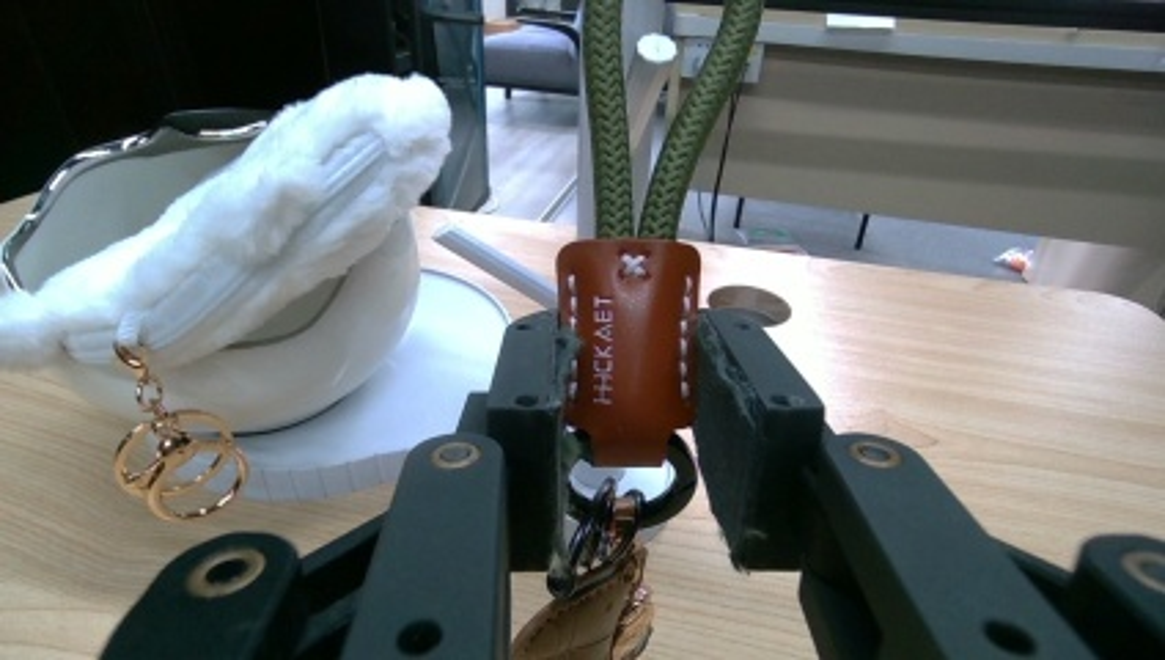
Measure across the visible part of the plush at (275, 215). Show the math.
True span: about 13.8 cm
Edges: (50, 364), (447, 102)
Span in the image = sqrt((447 - 50)^2 + (364 - 102)^2) = 476 px
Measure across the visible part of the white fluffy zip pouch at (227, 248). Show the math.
True span: about 11.4 cm
Edges: (197, 137), (275, 426)
Span in the image = sqrt((275 - 197)^2 + (426 - 137)^2) = 299 px
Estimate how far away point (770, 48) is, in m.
1.259
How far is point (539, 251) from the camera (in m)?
0.412
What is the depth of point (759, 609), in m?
0.193
